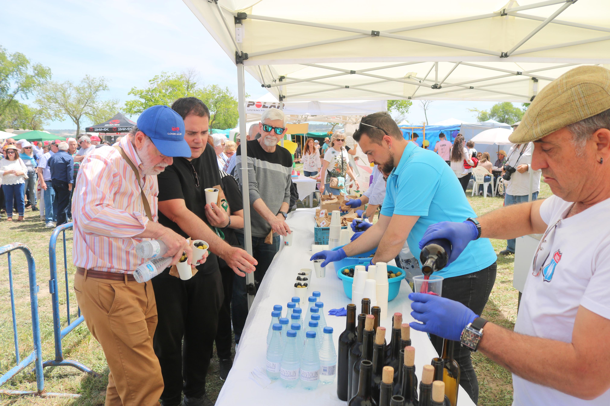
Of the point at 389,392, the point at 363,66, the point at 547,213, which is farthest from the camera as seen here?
the point at 363,66

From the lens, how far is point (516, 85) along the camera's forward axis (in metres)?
6.27

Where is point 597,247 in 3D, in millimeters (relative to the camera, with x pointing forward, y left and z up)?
(960, -778, -119)

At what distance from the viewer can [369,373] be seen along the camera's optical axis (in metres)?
1.07

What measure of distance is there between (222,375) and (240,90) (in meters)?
2.41

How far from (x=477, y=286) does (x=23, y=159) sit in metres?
12.3

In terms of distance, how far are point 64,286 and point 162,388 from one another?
417 cm

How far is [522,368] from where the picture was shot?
3.20ft

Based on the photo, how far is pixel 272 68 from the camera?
214 inches

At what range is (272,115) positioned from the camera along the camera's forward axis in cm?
332

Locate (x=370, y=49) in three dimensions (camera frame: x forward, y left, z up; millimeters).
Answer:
(3248, -590, 1378)

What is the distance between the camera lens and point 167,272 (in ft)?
7.27

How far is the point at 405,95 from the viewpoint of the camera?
22.9 ft

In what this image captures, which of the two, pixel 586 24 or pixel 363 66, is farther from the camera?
pixel 363 66

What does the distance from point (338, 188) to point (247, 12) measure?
15.2 feet

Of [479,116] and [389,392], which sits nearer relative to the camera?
[389,392]

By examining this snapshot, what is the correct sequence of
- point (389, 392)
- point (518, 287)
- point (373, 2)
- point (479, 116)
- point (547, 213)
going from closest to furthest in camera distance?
point (389, 392), point (547, 213), point (373, 2), point (518, 287), point (479, 116)

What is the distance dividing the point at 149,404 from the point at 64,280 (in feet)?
15.9

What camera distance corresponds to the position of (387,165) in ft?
7.75

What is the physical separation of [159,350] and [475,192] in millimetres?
13777

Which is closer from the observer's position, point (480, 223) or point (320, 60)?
point (480, 223)

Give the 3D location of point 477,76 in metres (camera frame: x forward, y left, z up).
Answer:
(6.13, -2.93, 2.16)

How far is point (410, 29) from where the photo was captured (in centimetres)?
317
